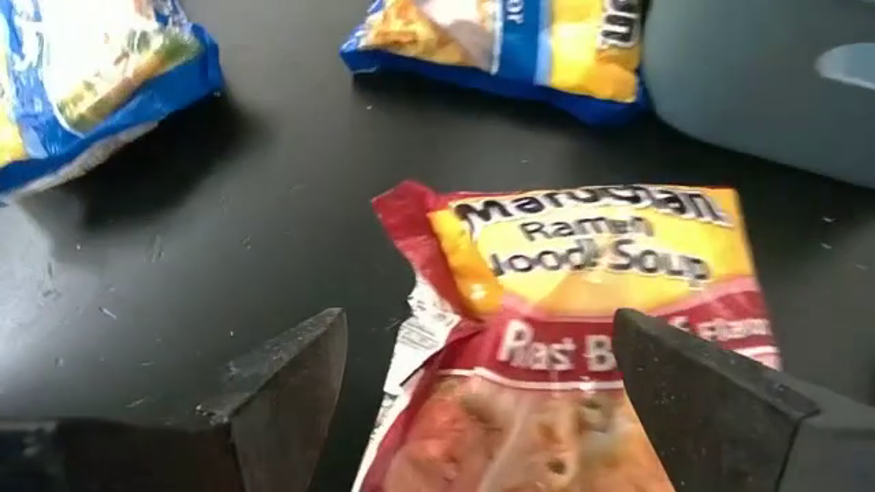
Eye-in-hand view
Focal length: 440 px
### How far must the end effector travel sideways and vertically to aim directly at the blue-and-yellow packet seen at (x=544, y=49) in cm? Use a full sentence.
The planar move that aligns the end effector with the blue-and-yellow packet seen at (x=544, y=49) is 2.7 centimetres right and 6.9 centimetres up.

### How far does the TCP still need to travel forward to reach the level of the blue-and-yellow packet seen at (x=544, y=49) in cm? Use a full sentence.
Counting only the direction the gripper points, the blue-and-yellow packet seen at (x=544, y=49) is ahead of the jaw tips by 7.9 centimetres.

